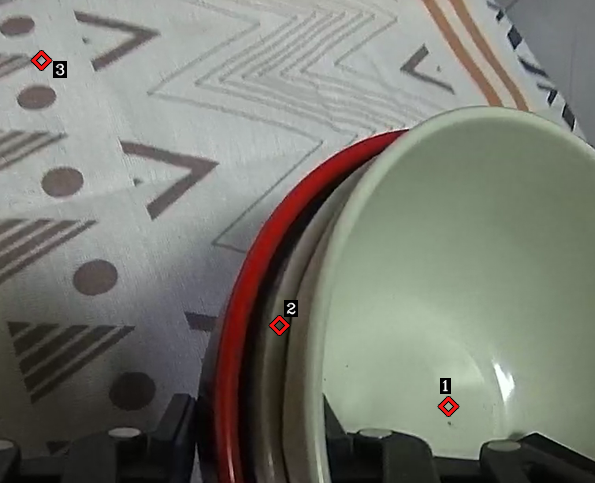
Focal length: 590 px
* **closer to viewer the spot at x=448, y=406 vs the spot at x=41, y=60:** spot at x=448, y=406
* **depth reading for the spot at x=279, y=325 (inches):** 4.6
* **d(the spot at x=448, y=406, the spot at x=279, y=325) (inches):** 4.0
